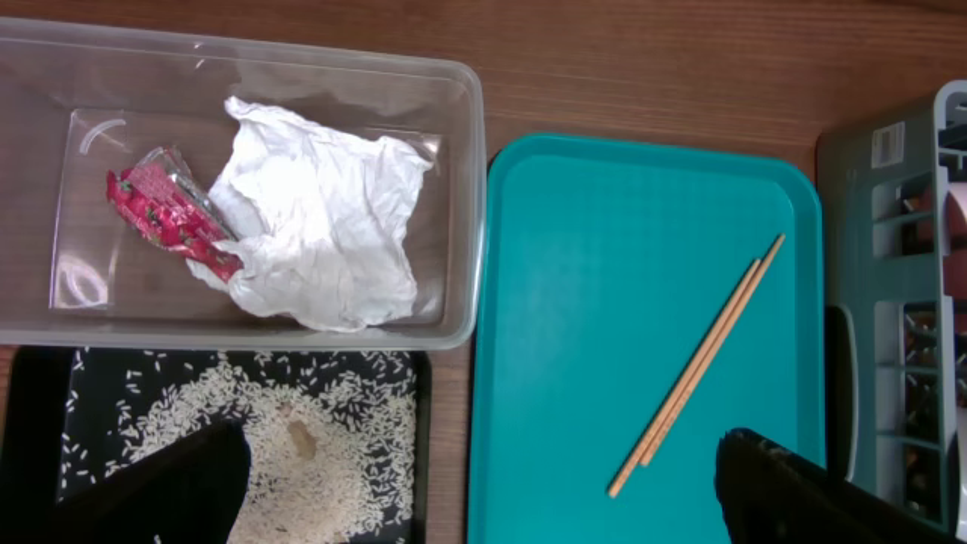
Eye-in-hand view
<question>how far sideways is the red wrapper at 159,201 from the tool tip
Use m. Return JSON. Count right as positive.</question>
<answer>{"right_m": -0.230}</answer>
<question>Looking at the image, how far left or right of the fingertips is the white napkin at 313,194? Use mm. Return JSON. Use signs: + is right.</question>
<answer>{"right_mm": -132}</answer>
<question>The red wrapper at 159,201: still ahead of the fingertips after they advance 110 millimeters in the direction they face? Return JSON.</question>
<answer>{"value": true}</answer>
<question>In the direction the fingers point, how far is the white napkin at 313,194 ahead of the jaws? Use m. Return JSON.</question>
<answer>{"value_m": 0.291}</answer>
